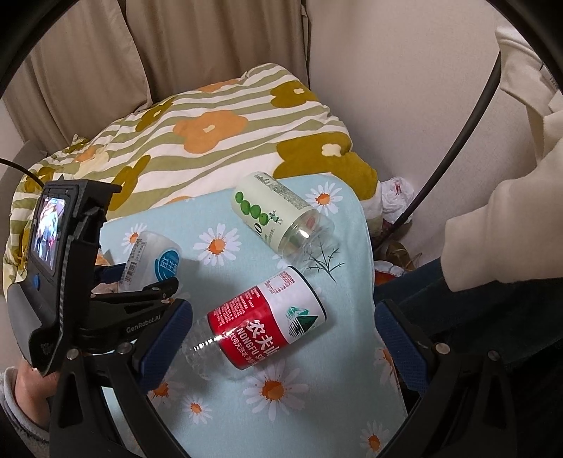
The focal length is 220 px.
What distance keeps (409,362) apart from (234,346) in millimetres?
128

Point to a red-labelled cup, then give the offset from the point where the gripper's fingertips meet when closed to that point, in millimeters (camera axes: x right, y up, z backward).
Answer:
(267,324), offset (-12, -30, -31)

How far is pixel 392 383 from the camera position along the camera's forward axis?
0.168m

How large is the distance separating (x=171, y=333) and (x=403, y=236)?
2.607ft

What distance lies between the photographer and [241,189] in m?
0.232

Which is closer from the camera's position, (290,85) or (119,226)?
(119,226)

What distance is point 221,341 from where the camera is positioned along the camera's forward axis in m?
0.153

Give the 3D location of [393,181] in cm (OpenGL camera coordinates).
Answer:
(36.7, 19.4, -63.2)

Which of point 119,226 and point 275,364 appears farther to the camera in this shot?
point 119,226

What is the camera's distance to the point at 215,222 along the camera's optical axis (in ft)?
0.927

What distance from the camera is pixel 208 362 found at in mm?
154

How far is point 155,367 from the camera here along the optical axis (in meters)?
0.063

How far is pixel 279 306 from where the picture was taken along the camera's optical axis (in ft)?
0.544

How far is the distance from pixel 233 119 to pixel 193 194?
442 mm

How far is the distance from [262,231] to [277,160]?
28.6cm

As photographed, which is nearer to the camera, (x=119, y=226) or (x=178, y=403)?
(x=178, y=403)

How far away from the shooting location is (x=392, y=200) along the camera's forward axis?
610mm

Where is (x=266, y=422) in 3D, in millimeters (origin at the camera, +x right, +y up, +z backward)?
(-16, -185, -160)
